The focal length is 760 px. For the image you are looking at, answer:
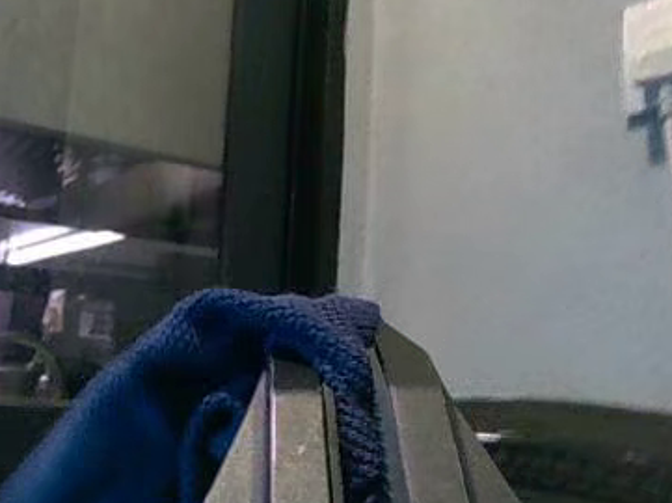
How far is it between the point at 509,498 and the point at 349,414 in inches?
0.72

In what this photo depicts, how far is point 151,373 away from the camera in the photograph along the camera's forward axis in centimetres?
10.7

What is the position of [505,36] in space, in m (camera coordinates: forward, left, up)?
(0.702, -0.152, 0.195)

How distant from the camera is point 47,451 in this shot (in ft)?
0.363

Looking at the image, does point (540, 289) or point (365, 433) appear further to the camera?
point (540, 289)

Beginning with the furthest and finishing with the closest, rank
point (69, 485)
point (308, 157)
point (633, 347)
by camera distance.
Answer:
point (308, 157), point (633, 347), point (69, 485)

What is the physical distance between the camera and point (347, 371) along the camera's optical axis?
0.286 ft

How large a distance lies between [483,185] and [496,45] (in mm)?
131

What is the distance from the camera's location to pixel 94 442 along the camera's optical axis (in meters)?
0.106

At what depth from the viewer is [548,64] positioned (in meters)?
0.659

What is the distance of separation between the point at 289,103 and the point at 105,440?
2.287ft

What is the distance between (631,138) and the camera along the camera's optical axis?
58.5 centimetres

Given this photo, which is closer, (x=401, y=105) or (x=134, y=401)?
(x=134, y=401)

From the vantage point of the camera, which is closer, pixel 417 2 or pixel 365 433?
pixel 365 433

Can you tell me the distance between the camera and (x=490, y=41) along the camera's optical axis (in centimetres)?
71.6

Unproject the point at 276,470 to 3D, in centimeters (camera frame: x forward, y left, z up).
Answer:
(7.3, 0.6, -2.1)

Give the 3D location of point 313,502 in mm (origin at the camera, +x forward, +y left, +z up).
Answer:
(71, 2, -23)

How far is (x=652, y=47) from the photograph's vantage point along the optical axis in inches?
22.81

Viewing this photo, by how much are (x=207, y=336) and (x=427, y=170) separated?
664mm

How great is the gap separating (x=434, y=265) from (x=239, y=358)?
25.03 inches

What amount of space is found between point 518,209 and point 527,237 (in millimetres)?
28

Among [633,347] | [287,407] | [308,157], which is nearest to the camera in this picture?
[287,407]

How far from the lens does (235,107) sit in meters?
0.758
